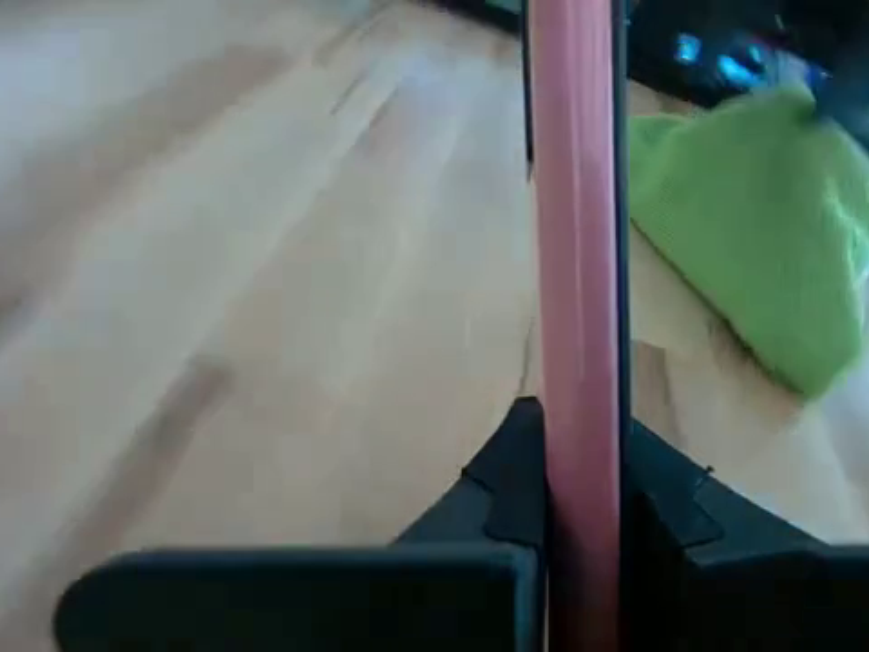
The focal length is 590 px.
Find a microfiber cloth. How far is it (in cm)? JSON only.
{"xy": [759, 229], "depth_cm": 25.3}
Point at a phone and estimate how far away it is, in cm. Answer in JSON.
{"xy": [572, 272], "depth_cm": 6.7}
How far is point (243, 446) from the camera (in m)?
0.15
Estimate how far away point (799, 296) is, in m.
0.24
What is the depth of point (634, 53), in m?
0.50
